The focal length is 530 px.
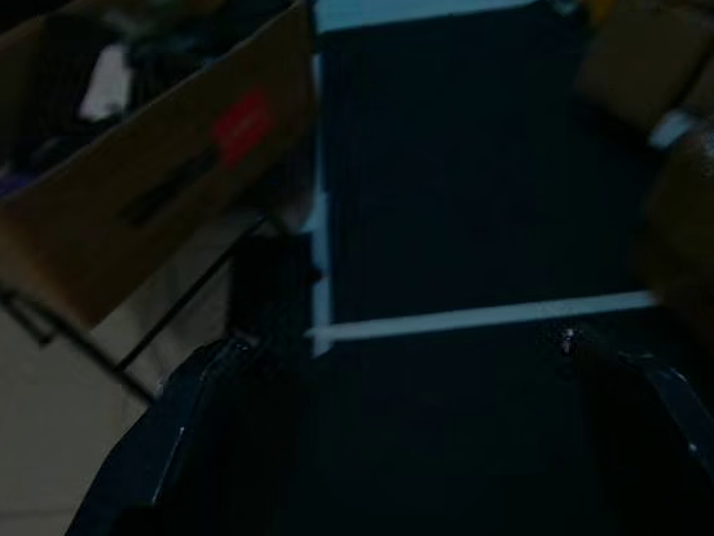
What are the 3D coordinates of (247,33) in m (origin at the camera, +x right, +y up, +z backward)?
(-0.139, 0.299, -0.690)

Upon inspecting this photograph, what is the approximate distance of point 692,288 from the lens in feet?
2.89

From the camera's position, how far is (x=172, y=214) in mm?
626

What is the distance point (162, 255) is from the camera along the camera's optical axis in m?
0.64

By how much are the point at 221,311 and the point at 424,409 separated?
0.47 meters

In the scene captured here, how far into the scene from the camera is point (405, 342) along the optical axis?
988 millimetres

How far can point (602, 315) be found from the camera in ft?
3.18

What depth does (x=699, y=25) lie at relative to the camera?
104.0cm

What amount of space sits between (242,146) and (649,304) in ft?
2.55

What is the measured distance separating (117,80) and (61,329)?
14.83 inches

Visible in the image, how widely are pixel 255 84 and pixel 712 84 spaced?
0.92 meters

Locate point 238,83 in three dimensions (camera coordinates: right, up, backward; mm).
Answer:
(-139, 217, -638)

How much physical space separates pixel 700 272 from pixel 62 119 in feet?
3.10

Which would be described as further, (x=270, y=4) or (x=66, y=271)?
(x=270, y=4)

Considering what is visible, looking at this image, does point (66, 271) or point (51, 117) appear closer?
point (66, 271)

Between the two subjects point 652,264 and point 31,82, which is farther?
point 652,264

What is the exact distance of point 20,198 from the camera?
46.4cm

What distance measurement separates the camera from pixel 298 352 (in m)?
1.00

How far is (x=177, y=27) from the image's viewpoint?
2.448 ft

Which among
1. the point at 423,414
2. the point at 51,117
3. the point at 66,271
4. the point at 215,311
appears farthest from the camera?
the point at 215,311

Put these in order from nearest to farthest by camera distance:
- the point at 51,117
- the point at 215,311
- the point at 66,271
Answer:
the point at 66,271 < the point at 51,117 < the point at 215,311

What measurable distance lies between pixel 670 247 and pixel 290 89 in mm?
669

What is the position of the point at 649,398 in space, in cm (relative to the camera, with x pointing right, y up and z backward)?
(4.4, -2.0, -7.8)
